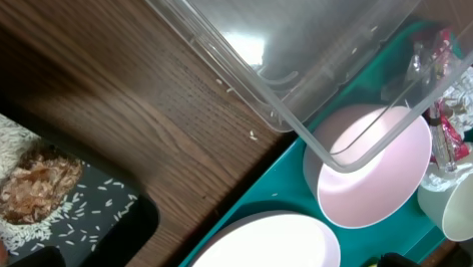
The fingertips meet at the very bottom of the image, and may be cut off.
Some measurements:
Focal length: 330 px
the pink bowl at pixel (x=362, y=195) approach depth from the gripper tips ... 0.21 meters
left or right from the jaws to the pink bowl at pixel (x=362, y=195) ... Right
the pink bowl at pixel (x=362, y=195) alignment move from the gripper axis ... 0.14 meters right and 0.12 meters down
